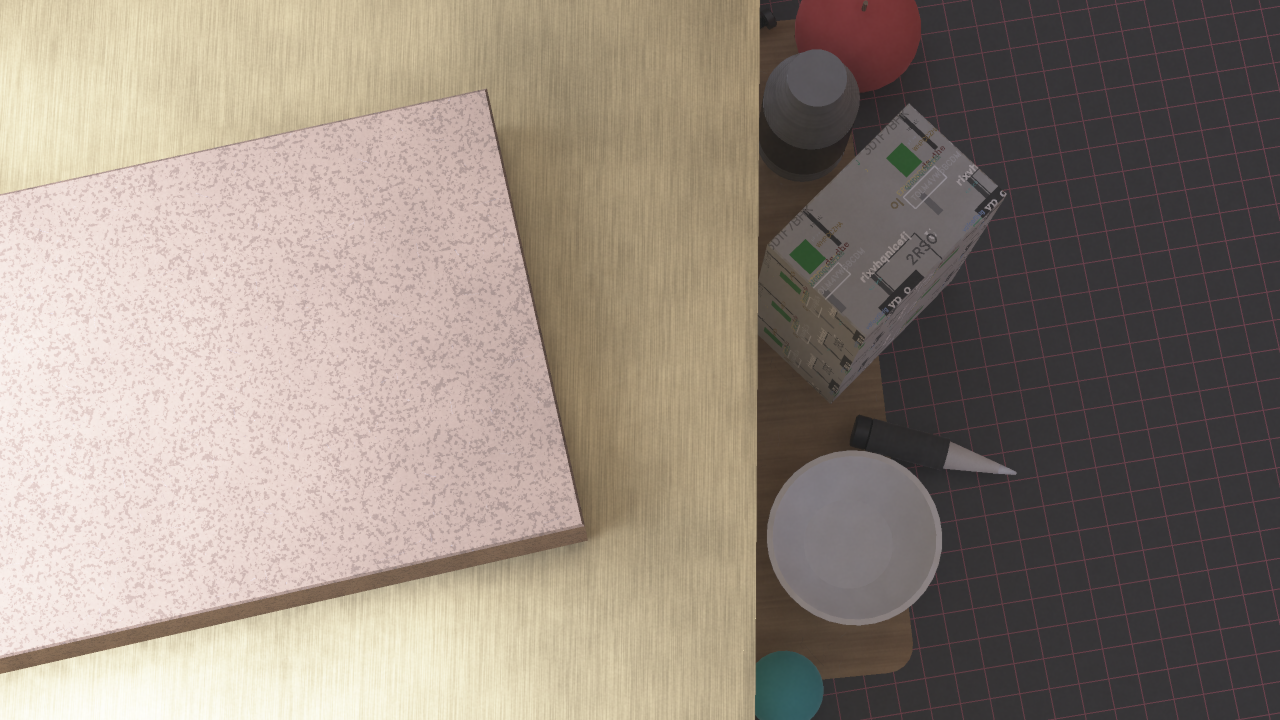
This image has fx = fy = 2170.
> Can you tell how far the ball seen at (x=787, y=687) is from the camera?
Seen from the camera, the ball seen at (x=787, y=687) lies at a depth of 43 inches.
> What's the camera's distance to the spot at pixel (x=817, y=189)?
The spot at pixel (x=817, y=189) lies at roughly 47 inches from the camera.
> What's the distance to the bowl seen at (x=854, y=537) from the camera position?
In this image, the depth of the bowl seen at (x=854, y=537) is roughly 45 inches.
> Can you tell me which is farther away, the box seen at (x=871, y=252) or the spot at pixel (x=172, y=103)?
Comparing the spot at pixel (x=172, y=103) and the box seen at (x=871, y=252), the more distant object is the box seen at (x=871, y=252).
> closest to cam between the spot at pixel (x=251, y=227) and the bottle seen at (x=807, y=115)?
Of the spot at pixel (x=251, y=227) and the bottle seen at (x=807, y=115), the camera is closer to the spot at pixel (x=251, y=227).
> Range to the spot at pixel (x=844, y=618)?
The spot at pixel (x=844, y=618) lies at roughly 44 inches from the camera.
